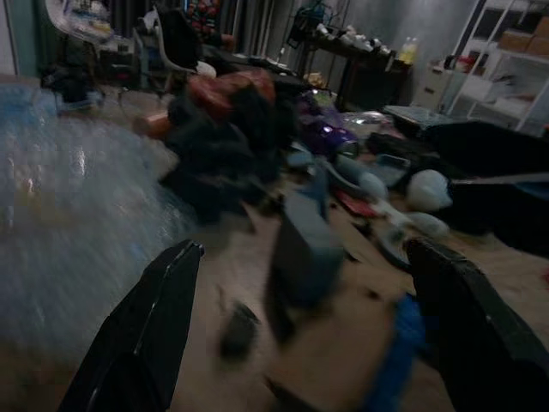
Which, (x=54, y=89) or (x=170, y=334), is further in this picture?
(x=54, y=89)

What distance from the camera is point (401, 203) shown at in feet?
1.348

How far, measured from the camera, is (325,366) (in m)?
0.186

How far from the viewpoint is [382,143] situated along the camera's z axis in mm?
517

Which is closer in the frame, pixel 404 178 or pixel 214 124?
pixel 214 124

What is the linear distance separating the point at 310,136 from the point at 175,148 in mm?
248

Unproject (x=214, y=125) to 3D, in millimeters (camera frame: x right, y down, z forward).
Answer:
(-54, -66, 290)

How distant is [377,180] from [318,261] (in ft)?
0.652

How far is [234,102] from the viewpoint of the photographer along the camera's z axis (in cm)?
38.6

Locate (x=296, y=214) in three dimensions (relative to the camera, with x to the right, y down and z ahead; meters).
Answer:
(0.013, 0.007, 0.254)

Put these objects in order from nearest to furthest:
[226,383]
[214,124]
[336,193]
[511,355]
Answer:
[511,355] → [226,383] → [214,124] → [336,193]

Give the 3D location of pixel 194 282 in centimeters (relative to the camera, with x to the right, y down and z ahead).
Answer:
(-2.5, 2.3, 10.3)

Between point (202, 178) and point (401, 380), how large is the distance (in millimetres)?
184

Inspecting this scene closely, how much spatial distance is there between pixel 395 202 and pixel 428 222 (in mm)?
58

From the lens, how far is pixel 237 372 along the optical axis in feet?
0.599

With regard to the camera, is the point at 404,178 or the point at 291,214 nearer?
the point at 291,214

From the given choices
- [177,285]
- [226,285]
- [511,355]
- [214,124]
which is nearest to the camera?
[511,355]

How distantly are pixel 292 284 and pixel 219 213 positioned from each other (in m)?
0.087

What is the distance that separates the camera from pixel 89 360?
2.56 inches

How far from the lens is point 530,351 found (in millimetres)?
64

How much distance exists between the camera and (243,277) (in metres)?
0.244

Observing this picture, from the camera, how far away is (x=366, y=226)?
0.340 m

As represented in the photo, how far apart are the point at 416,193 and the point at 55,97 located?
41.9 cm
